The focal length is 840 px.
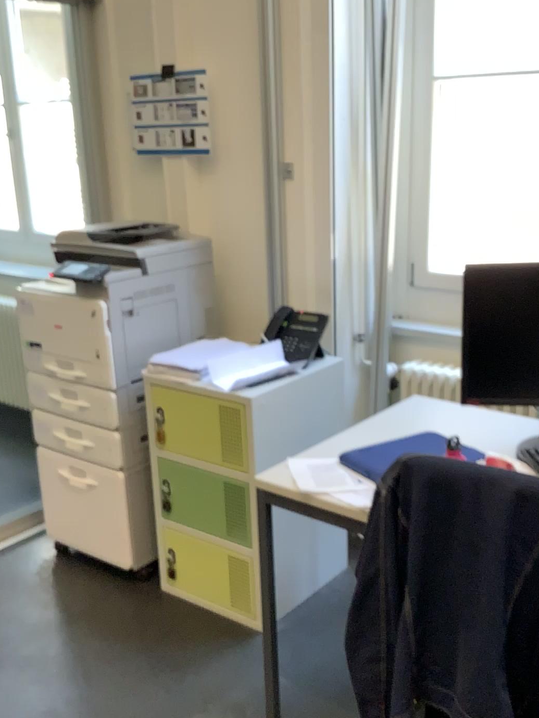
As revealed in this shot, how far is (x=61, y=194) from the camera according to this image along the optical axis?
15.3ft

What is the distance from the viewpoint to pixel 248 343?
3134 millimetres

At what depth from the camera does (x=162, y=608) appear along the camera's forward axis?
284 centimetres

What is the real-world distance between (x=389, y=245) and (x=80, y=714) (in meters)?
1.94

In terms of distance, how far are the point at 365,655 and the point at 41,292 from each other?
5.68 ft

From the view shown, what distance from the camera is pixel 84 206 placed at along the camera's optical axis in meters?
4.03

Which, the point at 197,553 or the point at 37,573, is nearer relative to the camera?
the point at 197,553

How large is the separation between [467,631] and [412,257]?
6.51 feet

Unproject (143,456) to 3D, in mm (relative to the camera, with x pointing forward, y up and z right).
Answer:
(2963, -343, -444)

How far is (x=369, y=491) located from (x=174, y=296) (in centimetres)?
128

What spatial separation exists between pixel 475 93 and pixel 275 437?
150cm

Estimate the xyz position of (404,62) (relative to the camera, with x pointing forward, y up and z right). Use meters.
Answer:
(3.06, 1.08, 0.49)

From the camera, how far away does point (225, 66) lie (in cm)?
302

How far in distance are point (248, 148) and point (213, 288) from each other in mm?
543

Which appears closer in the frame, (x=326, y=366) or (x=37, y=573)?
(x=326, y=366)

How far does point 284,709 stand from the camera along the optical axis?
7.64 feet

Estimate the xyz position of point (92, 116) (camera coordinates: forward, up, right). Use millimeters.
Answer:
(3593, 1022, -747)

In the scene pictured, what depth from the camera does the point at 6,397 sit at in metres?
4.56

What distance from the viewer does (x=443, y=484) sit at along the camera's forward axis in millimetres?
1533

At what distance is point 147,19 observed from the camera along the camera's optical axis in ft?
10.6
